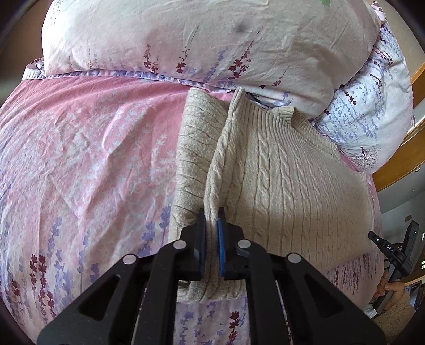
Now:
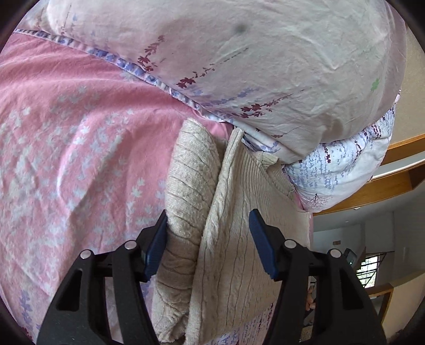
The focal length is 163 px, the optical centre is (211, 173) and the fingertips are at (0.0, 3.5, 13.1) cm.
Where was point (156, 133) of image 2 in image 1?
[173, 107]
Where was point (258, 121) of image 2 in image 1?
[250, 74]
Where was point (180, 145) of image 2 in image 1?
[186, 105]
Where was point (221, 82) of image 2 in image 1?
[200, 55]
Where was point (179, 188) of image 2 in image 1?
[186, 129]
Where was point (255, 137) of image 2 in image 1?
[263, 94]
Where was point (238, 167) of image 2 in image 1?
[248, 116]
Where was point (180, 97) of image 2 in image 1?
[188, 82]
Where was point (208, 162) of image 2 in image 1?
[209, 110]
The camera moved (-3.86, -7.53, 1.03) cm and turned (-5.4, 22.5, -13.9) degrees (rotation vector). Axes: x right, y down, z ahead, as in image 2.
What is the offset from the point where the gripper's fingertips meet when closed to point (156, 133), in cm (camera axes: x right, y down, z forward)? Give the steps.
Same point in image 1: (173, 107)
Lens distortion: too large to triangulate
Depth by eye ~ 13.2 cm
Right of the camera ~ -4.7 cm
Down from the camera ~ -3.4 cm
From the fingertips = (right, down, depth) - fingertips = (-4.7, -3.4, 13.2) - (0.0, 3.5, 13.1) = (-4.7, -6.9, 0.1) cm
Between the fingers? no
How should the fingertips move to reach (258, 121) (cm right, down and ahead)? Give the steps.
Same point in image 1: (250, 74)
Lens distortion: too large to triangulate
Depth by eye ~ 16.0 cm
Right of the camera ~ 5.0 cm
Down from the camera ~ -5.4 cm
From the fingertips = (right, down, depth) - fingertips = (5.0, -5.4, 16.0) - (0.0, 3.5, 13.1) = (5.0, -8.9, 2.9) cm
Between the fingers? no
